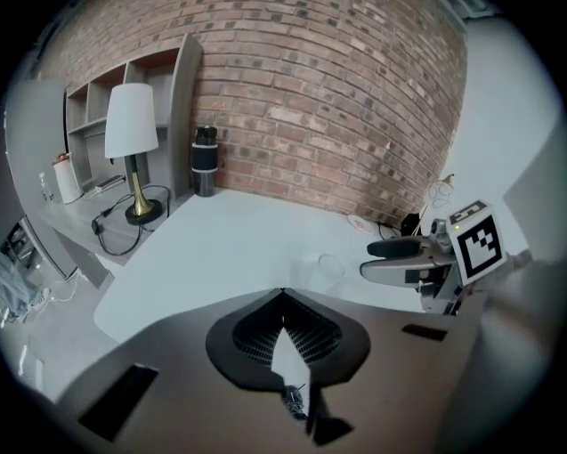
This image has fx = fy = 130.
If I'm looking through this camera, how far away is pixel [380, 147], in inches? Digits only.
18.7
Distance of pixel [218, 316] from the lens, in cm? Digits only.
5.7
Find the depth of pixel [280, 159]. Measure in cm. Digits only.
50.8
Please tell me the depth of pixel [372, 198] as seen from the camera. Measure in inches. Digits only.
24.5
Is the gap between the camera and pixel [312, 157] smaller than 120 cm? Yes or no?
yes
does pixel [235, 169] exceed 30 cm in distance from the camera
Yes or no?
yes
